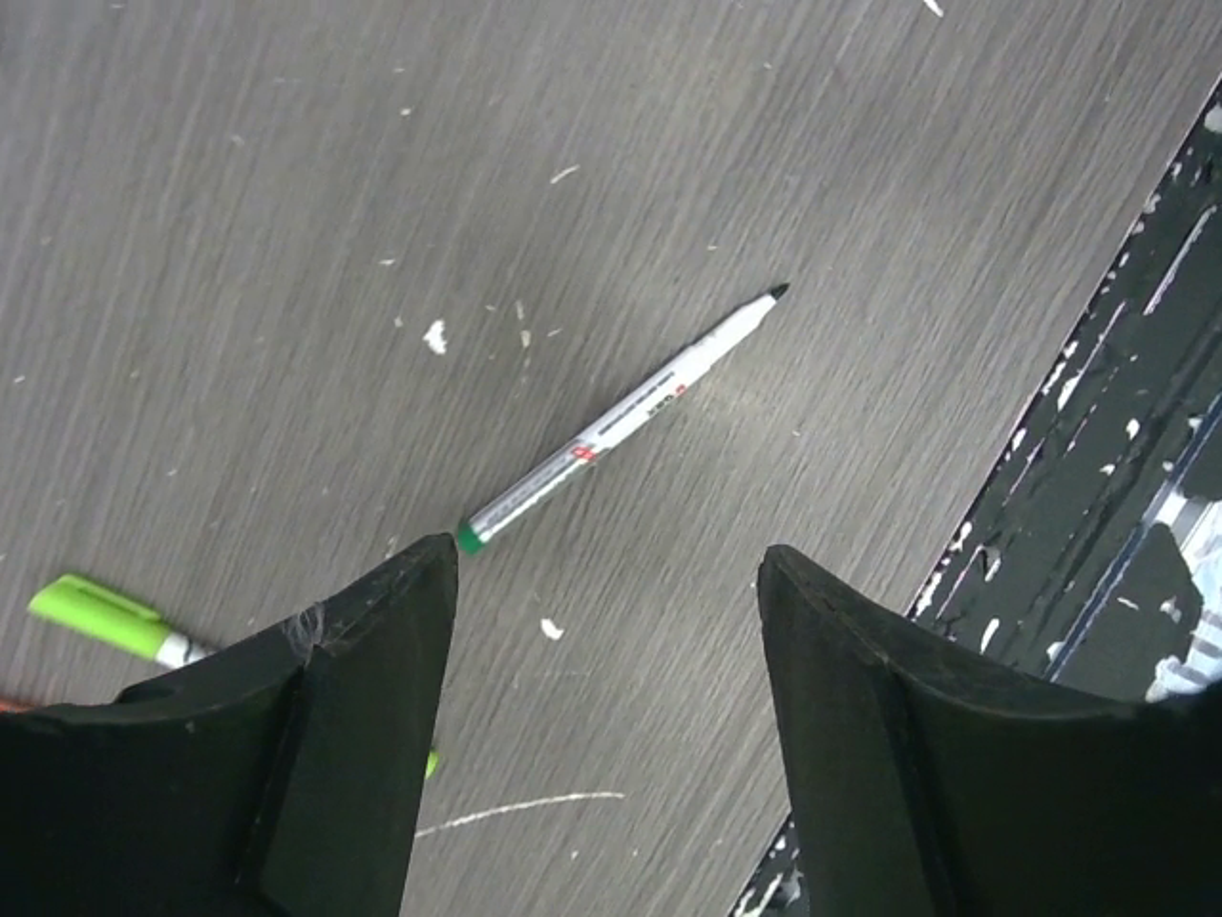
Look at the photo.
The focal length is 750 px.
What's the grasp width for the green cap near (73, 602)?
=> That'd be about 15 millimeters.
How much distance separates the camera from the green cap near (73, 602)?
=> The camera is 239 millimeters from the green cap near (73, 602).
